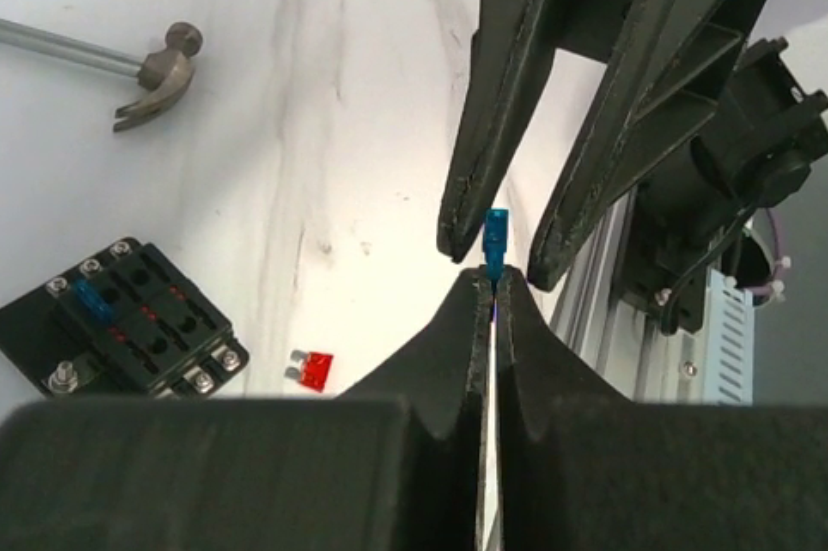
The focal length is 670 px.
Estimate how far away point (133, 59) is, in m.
0.371
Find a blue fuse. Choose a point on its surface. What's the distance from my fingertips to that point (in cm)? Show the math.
Where the fingertips would meet: at (464, 277), depth ≈ 15.0 cm
Blue fuse: at (90, 297), depth ≈ 27.6 cm
Ahead = object depth - fingertip depth = 27.6 - 15.0 = 12.6 cm
Right of the fingertips ≈ -16.0 cm
Down from the fingertips ≈ 2.4 cm
Straight-line distance = √(ahead² + right² + down²) = √(12.6² + (-16.0)² + 2.4²) = 20.5 cm
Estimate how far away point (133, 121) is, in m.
0.357
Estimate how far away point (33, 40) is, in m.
0.351
